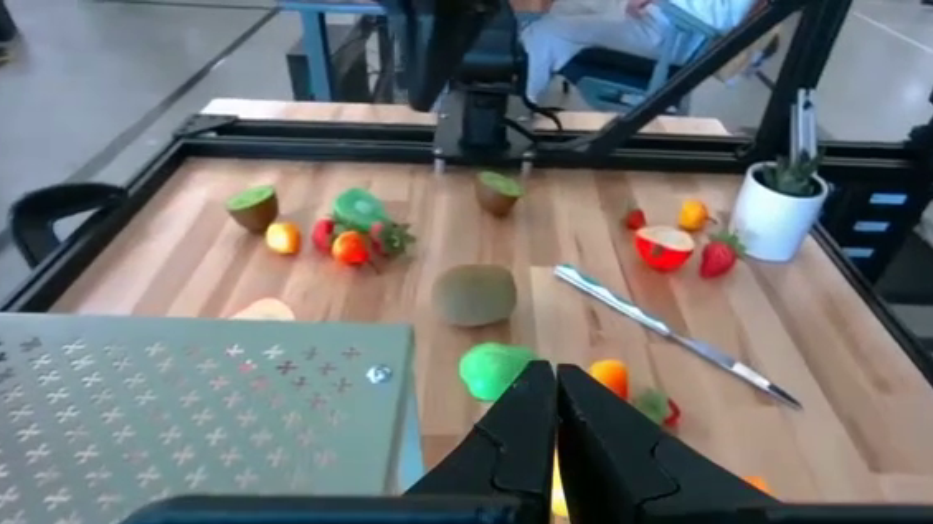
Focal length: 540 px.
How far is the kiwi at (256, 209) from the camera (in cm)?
49.5
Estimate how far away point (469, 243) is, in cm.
54.4
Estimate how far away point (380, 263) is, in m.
0.51
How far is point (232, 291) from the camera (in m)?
0.47
